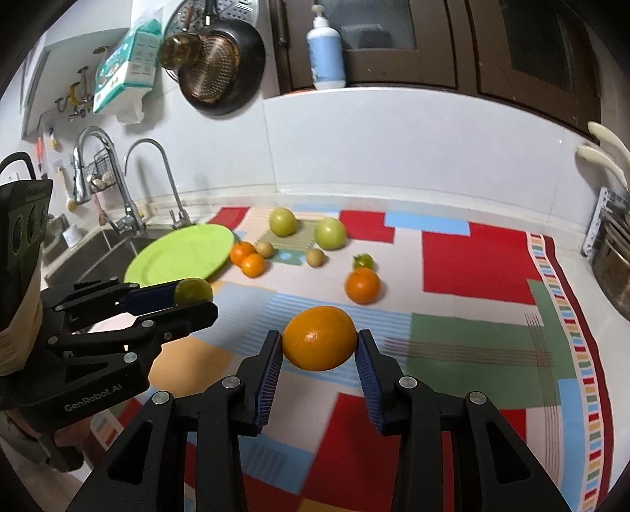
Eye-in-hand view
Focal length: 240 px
### How far is the faucets at (120, 182) from where the picture was taken?
Roughly 505 millimeters

### Please tell me the depth of the patterned cloth at (473, 347) as seen from the camera.
Roughly 205 millimeters

### which is nearer, the lone orange at (362, 286) or the surface at (238, 210)
The lone orange at (362, 286)

### please estimate depth for the green plate at (177, 256)
Roughly 398 millimeters

